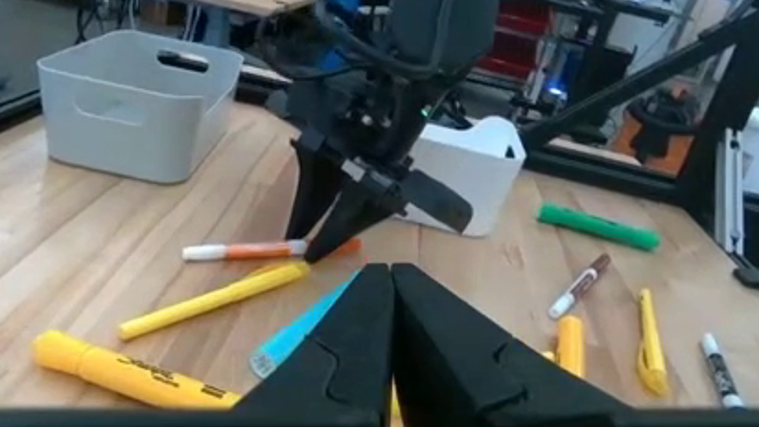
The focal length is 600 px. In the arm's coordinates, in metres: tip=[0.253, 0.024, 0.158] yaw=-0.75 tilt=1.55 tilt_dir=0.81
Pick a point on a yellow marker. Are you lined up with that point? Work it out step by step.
Yellow marker: pixel (268, 278)
Spot straight below the gripper: below the image
Gap right in the image ≈ -0.027 m
Gap up in the image ≈ 0.256 m
Image right, in the arm's axes = (cos(yaw), sin(yaw)) = (cos(-0.75), sin(-0.75)) = (0.732, -0.682)
Image up, in the arm's axes = (-sin(yaw), cos(yaw)) = (0.682, 0.732)
Move = gap right * image right + gap up * image up = -0.027 * (0.732, -0.682) + 0.256 * (0.682, 0.732) = (0.155, 0.206) m
Goal = tip + move = (0.253, 0.024) + (0.155, 0.206) = (0.408, 0.230) m
Length of the move = sqrt(0.155^2 + 0.206^2) = 0.258 m
Lined up (within 0.02 m)? 0.258 >= 0.02, so no
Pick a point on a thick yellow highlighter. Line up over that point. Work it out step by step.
Thick yellow highlighter: pixel (653, 363)
Spot straight below the gripper: below the image
Gap right in the image ≈ 0.236 m
Gap up in the image ≈ 0.232 m
Image right, in the arm's axes = (cos(yaw), sin(yaw)) = (cos(-0.75), sin(-0.75)) = (0.732, -0.682)
Image up, in the arm's axes = (-sin(yaw), cos(yaw)) = (0.682, 0.732)
Move = gap right * image right + gap up * image up = 0.236 * (0.732, -0.682) + 0.232 * (0.682, 0.732) = (0.331, 0.009) m
Goal = tip + move = (0.253, 0.024) + (0.331, 0.009) = (0.584, 0.033) m
Length of the move = sqrt(0.331^2 + 0.009^2) = 0.331 m
Already lined up (within 0.02 m)? 0.331 >= 0.02, so no
